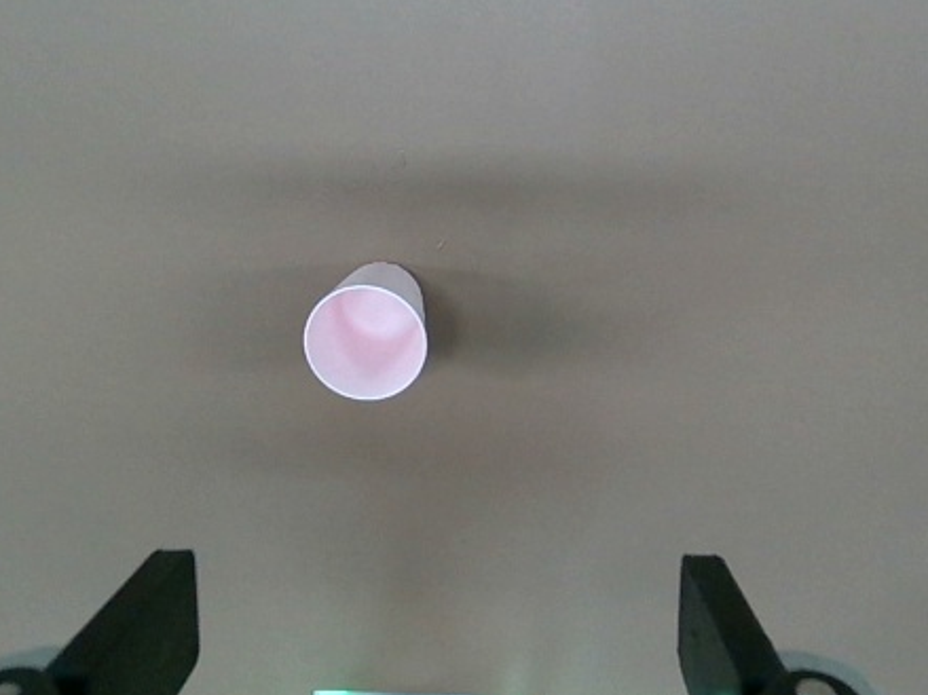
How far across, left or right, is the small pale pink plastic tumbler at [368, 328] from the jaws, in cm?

7.8 cm left

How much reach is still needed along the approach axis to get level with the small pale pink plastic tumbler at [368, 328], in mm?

408 mm

